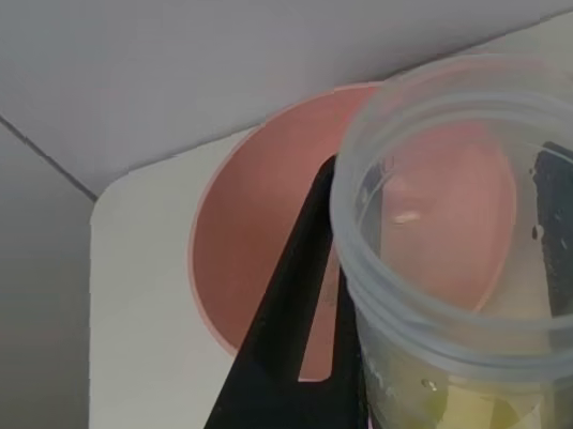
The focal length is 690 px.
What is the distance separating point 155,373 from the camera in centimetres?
40.0

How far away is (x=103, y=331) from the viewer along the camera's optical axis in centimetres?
42.3

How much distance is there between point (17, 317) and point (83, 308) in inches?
1.88

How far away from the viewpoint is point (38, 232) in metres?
0.502

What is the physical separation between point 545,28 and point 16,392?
0.580 metres

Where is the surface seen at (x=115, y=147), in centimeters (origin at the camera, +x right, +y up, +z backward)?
(-10.3, 4.2, -44.8)

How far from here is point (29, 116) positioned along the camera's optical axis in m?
0.413

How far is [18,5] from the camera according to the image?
35.2 cm

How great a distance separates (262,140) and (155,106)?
103 mm

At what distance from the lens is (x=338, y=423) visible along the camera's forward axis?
0.074 meters

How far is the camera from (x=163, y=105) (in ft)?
1.392

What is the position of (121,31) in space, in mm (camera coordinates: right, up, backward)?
(-84, 96, -374)

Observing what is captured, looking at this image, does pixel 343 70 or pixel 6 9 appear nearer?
pixel 6 9

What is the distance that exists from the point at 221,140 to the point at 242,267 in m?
0.134

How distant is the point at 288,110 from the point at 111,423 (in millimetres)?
196

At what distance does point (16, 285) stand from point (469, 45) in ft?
1.222

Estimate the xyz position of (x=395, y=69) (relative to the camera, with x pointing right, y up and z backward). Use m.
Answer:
(0.069, 0.091, -0.425)

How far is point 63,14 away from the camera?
360 millimetres

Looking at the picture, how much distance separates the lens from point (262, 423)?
0.075 metres
